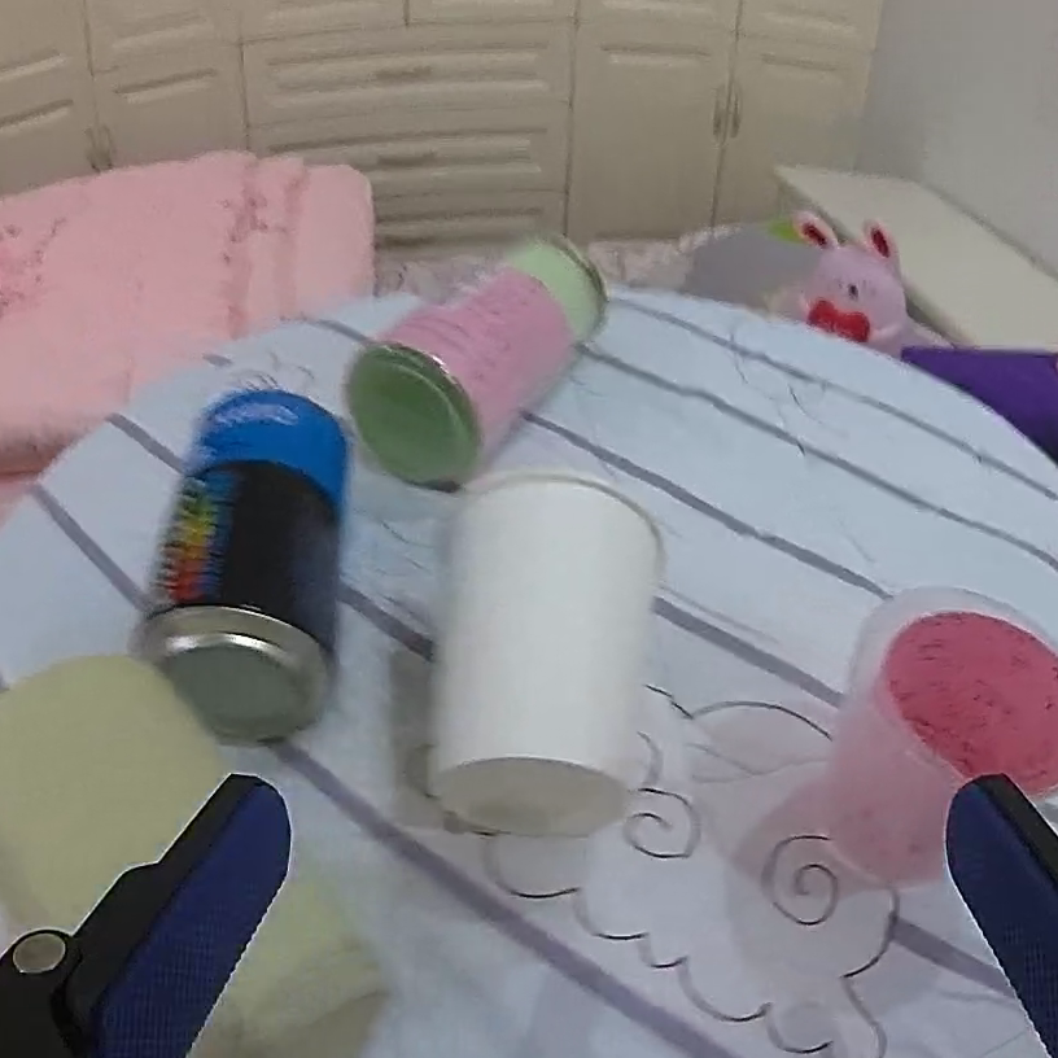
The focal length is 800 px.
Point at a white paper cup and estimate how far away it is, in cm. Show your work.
Position in the image: (554, 556)
Opposite edges: (521, 832), (566, 471)
Apparent size = √((566 - 521)² + (832 - 471)²) = 364 px
Physical size ≈ 10.2 cm
Depth = focal length × physical size / apparent size = 800 × 10.2 / 364 = 22.4 cm
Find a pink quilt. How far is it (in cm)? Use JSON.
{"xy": [86, 287], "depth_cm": 81.4}
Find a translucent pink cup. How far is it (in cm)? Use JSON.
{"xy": [957, 691], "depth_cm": 20.5}
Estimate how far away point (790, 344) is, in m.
0.436
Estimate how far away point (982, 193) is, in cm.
143.4
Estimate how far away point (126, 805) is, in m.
0.141
